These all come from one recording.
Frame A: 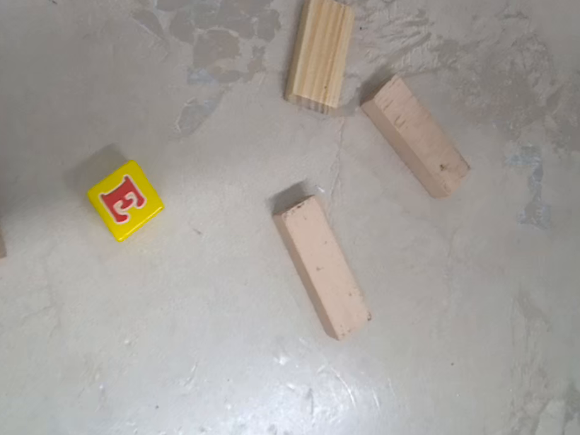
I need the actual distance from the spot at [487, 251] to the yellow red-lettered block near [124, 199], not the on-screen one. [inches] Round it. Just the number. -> 9
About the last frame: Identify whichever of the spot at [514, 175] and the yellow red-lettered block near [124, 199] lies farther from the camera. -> spot at [514, 175]
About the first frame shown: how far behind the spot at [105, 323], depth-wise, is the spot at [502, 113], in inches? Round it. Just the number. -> 4
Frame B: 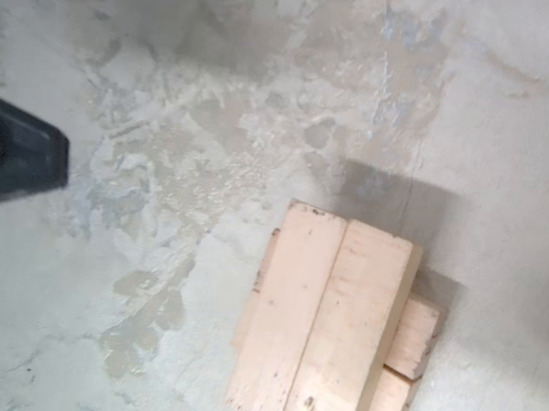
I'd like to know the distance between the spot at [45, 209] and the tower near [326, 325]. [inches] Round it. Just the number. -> 8
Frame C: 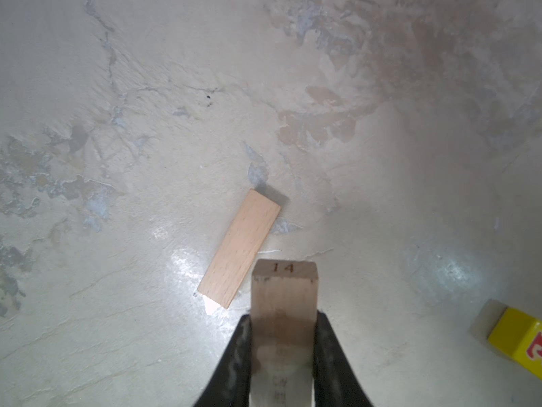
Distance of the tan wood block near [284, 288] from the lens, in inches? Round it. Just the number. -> 3
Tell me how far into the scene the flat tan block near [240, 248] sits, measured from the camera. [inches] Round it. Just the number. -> 6
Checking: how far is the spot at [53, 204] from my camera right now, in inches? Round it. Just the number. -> 7
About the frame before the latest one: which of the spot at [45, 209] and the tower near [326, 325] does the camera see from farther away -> spot at [45, 209]
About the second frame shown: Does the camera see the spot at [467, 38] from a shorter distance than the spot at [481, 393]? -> No.
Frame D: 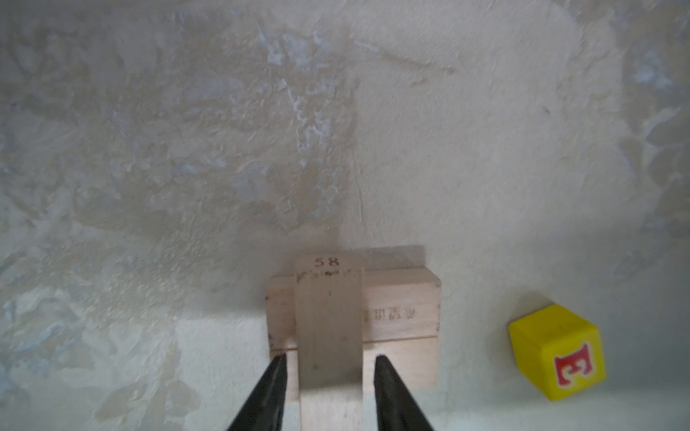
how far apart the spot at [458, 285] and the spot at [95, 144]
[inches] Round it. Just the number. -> 7
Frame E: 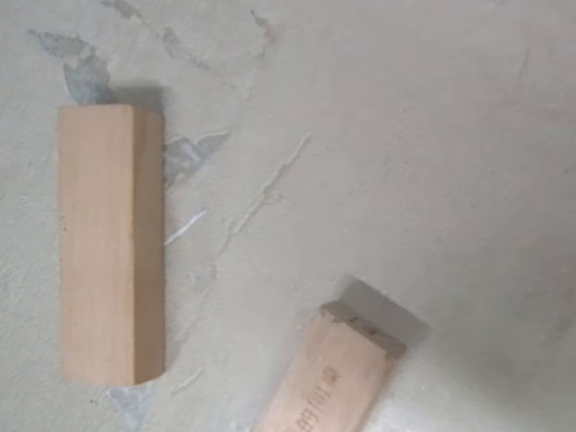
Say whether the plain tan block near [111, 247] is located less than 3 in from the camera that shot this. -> No.
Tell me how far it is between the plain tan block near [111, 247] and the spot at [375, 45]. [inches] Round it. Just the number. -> 4
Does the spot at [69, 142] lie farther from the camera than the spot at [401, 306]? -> Yes.
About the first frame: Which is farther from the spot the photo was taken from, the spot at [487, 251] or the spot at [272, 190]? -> spot at [487, 251]
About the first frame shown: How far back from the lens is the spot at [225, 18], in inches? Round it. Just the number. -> 10
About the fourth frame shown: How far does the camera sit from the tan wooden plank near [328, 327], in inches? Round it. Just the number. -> 3
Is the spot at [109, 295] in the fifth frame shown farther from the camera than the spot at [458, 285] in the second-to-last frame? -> Yes.
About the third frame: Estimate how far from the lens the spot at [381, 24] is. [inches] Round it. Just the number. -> 7
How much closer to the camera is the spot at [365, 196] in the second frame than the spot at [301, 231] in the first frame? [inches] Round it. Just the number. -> 3
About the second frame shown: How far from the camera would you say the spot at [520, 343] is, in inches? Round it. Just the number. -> 5
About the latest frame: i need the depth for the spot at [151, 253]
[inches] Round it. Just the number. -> 7
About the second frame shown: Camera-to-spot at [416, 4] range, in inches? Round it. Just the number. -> 7
